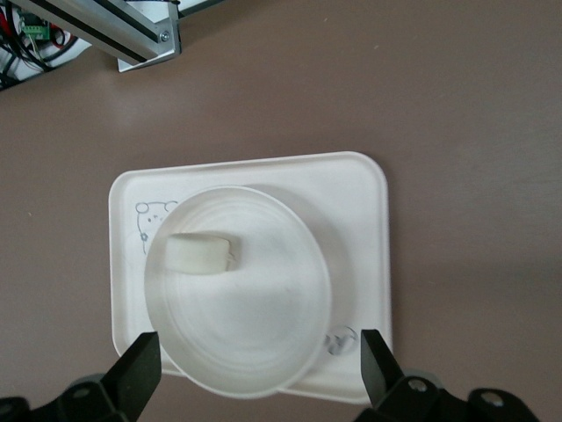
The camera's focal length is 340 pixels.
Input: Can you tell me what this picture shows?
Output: A robot gripper's two black fingers reach in over a brown surface, where a round white plate holding a small white block sits on a white tray.
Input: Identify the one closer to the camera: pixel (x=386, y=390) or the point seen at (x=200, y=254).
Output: Pixel (x=386, y=390)
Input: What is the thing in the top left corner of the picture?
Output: It's part of a silver metal frame, with some wires and a green electronic part beside it.
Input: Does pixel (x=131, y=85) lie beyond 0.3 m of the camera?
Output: Yes
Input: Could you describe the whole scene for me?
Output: A white rectangular tray with rounded corners and cartoon animal drawings lies on a plain brown surface, with a round white dish on top of it holding a small pale block. Two black gripper fingers come in from the bottom edge on either side. In the top left corner there is a metal frame piece with wires next to it.
